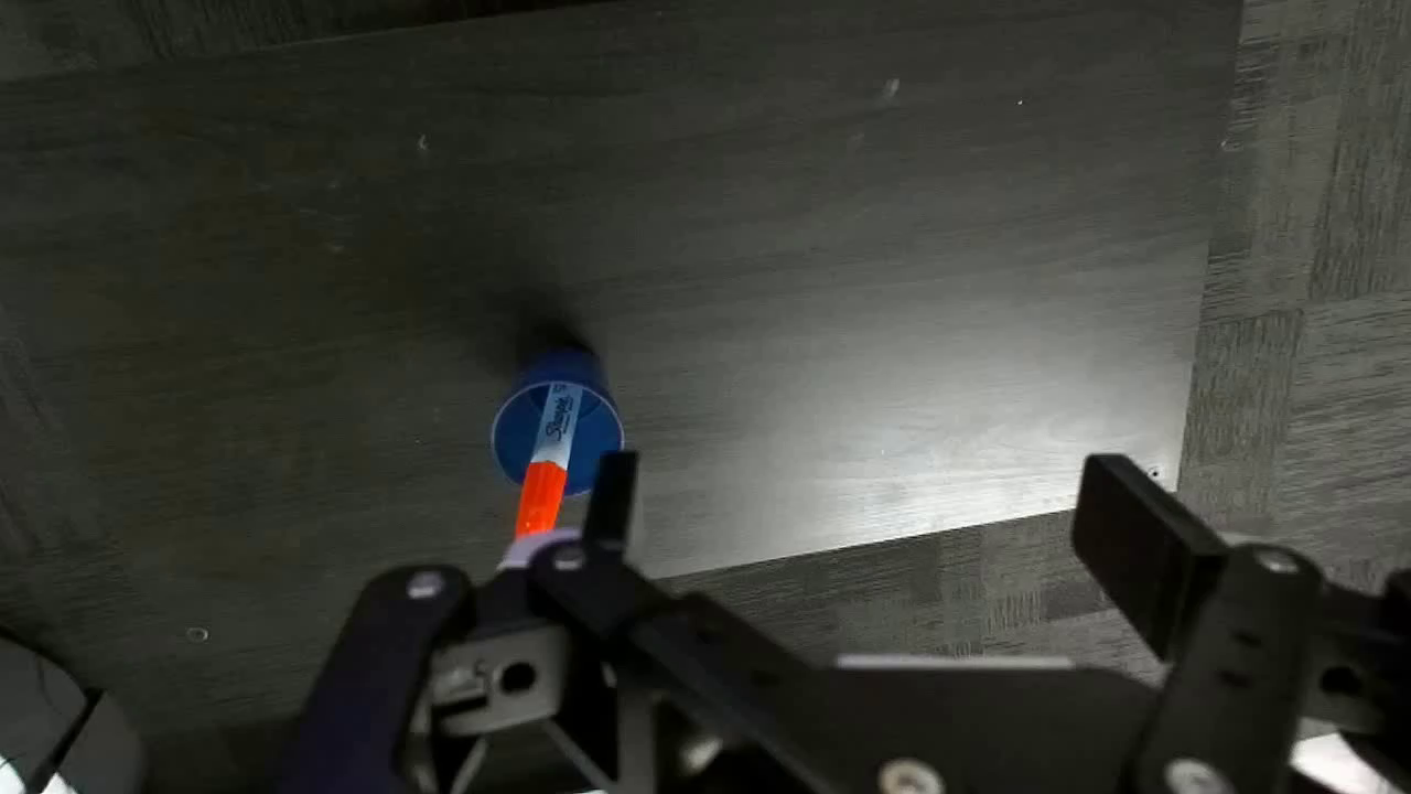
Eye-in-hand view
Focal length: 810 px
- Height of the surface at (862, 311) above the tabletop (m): 0.000
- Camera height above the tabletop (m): 0.503
